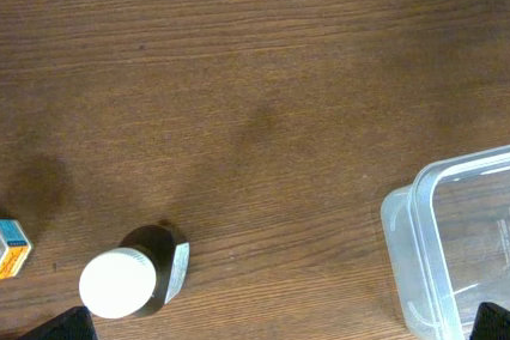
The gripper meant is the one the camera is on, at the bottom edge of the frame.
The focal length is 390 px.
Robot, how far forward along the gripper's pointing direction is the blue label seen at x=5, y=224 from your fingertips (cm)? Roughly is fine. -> Roughly 15 cm.
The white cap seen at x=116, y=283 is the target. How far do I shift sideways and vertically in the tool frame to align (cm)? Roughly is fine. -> 7 cm to the left; 4 cm down.
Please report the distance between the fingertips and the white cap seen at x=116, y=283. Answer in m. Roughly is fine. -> Roughly 0.11 m.
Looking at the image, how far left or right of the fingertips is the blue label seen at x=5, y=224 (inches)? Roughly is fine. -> 7 in to the left.
